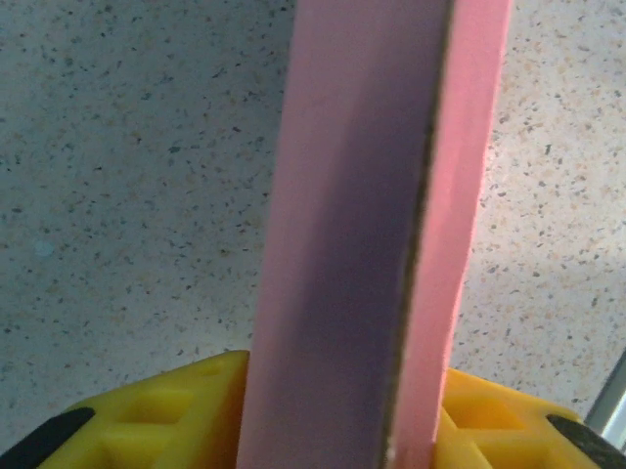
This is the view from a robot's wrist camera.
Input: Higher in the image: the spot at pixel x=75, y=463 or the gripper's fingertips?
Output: The gripper's fingertips
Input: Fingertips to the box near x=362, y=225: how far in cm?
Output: Approx. 5.1cm
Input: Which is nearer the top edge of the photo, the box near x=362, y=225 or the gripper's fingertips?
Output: The box near x=362, y=225
